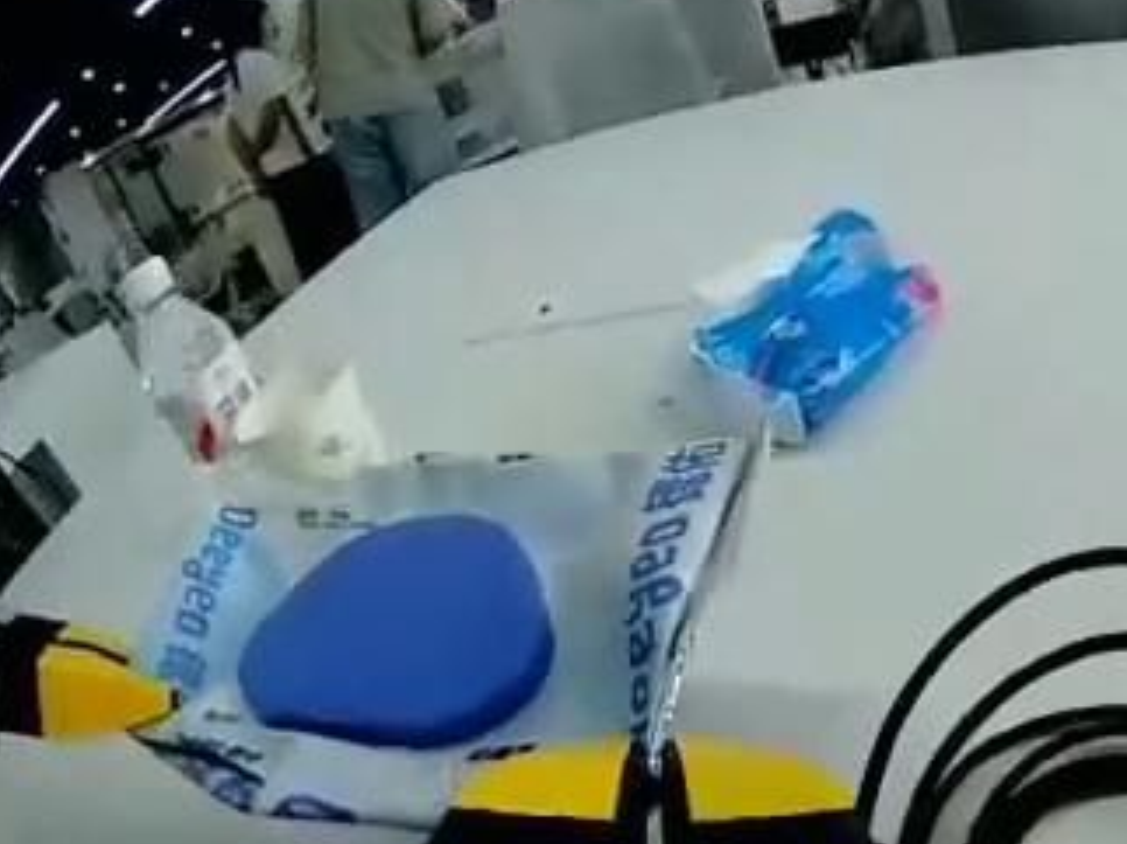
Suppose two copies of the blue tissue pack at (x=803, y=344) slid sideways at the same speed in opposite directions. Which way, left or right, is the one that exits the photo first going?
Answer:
right
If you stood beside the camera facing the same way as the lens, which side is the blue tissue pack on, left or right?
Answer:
right
